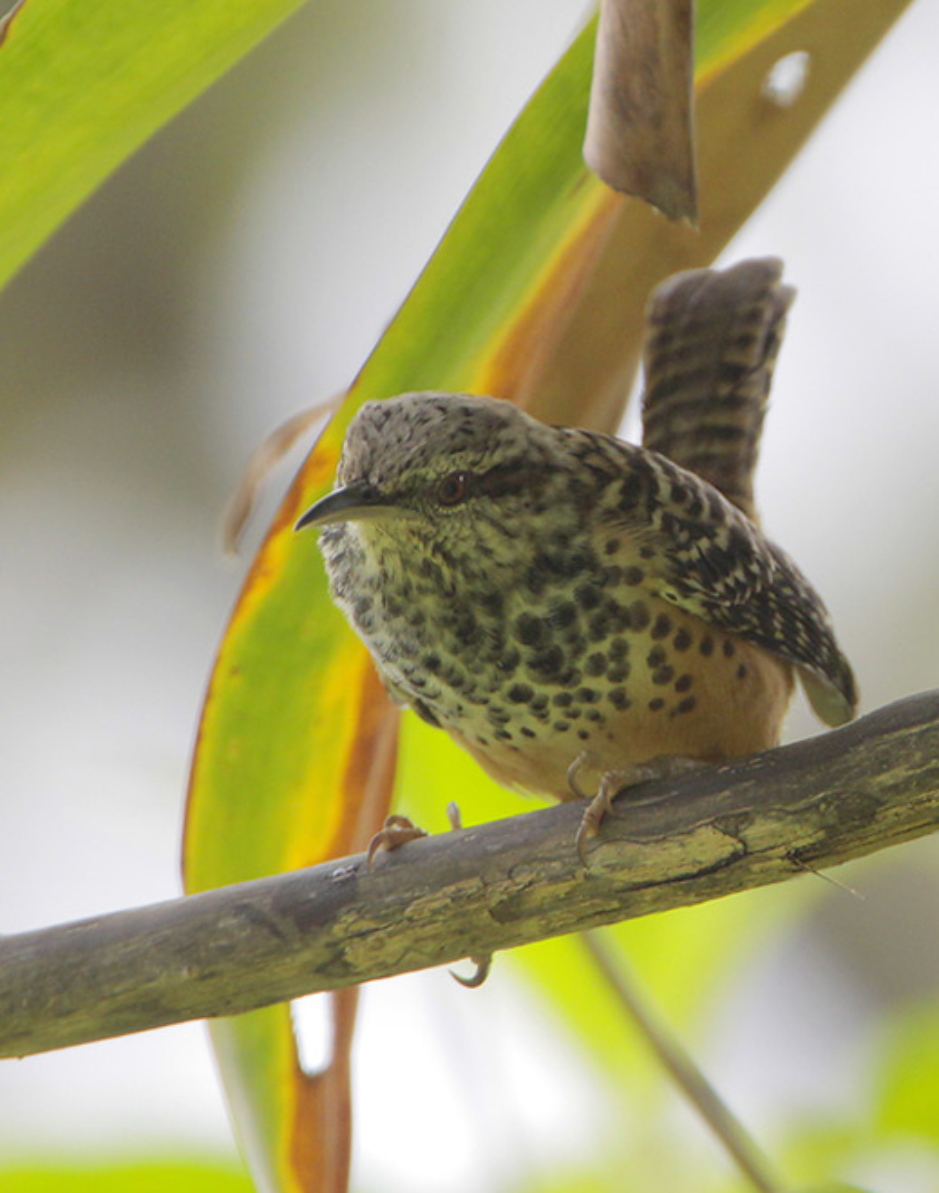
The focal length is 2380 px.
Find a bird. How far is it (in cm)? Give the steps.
Pixel: (590, 562)
Edges: (373, 654), (748, 496)
Size in the image = √((748 − 373)² + (654 − 496)²) = 407 px
Actual size ≈ 9.0 cm
Distance = focal length × actual size ÷ size in the image = 2380 × 9.0 ÷ 407 = 52.6 cm
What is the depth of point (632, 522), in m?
0.529
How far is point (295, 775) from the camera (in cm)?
47.1
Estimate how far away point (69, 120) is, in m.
0.416
